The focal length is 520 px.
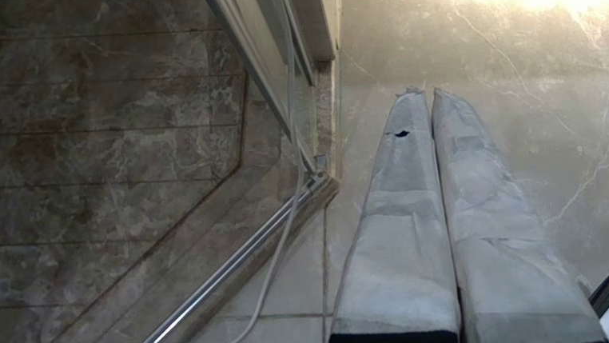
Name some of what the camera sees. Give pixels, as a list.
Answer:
- thin white cable [271,270]

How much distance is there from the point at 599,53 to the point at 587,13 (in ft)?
0.223

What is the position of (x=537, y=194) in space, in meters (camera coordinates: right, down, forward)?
(0.309, 0.032, 0.664)

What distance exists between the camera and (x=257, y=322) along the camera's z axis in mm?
650

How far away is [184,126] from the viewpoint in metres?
0.726

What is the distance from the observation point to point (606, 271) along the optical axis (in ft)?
2.054

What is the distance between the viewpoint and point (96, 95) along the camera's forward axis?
75.7 cm

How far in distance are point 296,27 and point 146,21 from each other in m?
0.305

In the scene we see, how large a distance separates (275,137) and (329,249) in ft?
0.546

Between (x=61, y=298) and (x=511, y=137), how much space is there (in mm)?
598

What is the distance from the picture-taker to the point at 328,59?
2.315 feet

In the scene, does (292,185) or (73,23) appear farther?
(73,23)

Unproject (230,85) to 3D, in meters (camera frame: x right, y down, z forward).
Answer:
(-0.104, -0.122, 0.742)

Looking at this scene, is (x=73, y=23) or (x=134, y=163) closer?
(x=134, y=163)

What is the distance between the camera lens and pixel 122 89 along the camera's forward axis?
29.75 inches

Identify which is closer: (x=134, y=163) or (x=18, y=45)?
(x=134, y=163)

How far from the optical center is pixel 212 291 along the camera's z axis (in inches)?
25.31

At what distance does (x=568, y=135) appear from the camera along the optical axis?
679mm
